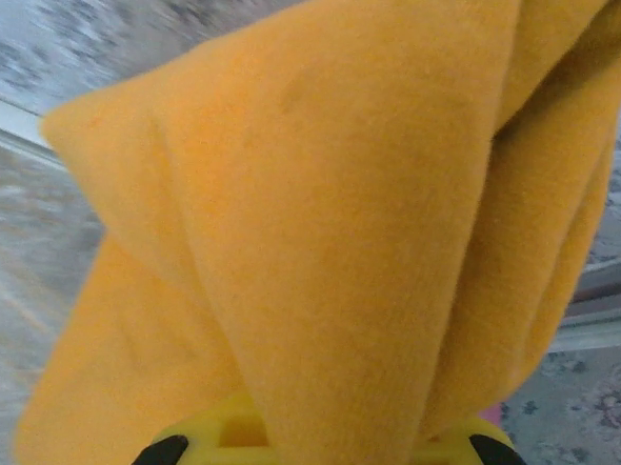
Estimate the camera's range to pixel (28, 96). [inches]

Somewhere near 11.6 in.

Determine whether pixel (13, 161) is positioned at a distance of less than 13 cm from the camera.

Nope

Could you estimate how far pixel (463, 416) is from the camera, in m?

I'd say 0.069 m.

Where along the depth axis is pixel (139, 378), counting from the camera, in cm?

I'd estimate 17.8 cm.

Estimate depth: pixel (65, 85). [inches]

Pixel (65, 85) sits about 10.6 in away.

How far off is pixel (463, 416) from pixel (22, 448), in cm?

My estimate is 24.5 cm.

